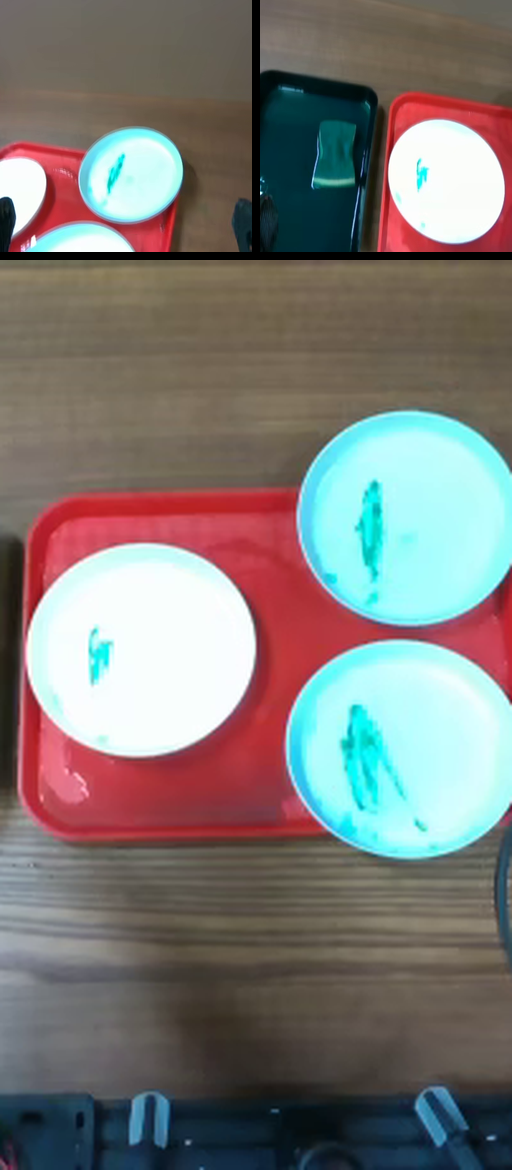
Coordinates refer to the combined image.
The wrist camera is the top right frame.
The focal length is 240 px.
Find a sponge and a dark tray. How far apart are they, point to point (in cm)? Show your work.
Sponge: at (336, 153), depth: about 33.4 cm
Dark tray: at (278, 150), depth: about 34.6 cm
Gap across the image: about 8.7 cm
Depth gap = 34.6 - 33.4 = 1.2 cm
Straight-line distance = sqrt(gap across the image^2 + depth gap^2) = sqrt(8.7^2 + 1.2^2) = 8.8 cm
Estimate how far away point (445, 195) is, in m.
0.365
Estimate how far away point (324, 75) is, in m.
0.420
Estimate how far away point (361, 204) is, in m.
0.323
